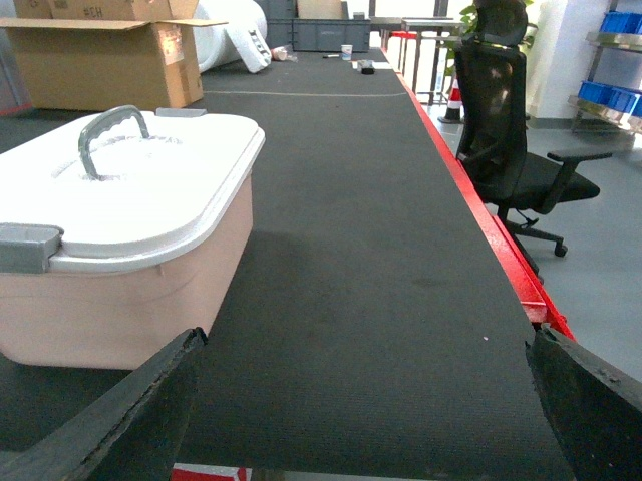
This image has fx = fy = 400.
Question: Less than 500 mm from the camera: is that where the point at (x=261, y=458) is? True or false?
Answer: true

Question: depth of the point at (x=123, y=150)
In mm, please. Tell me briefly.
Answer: Maybe 404 mm.

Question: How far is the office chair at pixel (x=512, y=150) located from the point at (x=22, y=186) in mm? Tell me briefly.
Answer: Roughly 1672 mm.

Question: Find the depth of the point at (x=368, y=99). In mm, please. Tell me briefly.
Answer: I'd say 1440 mm.

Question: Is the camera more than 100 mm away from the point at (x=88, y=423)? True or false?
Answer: false

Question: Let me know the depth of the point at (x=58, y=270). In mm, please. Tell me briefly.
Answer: About 258 mm.

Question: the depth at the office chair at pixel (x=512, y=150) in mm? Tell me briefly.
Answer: The office chair at pixel (x=512, y=150) sits about 1625 mm away.

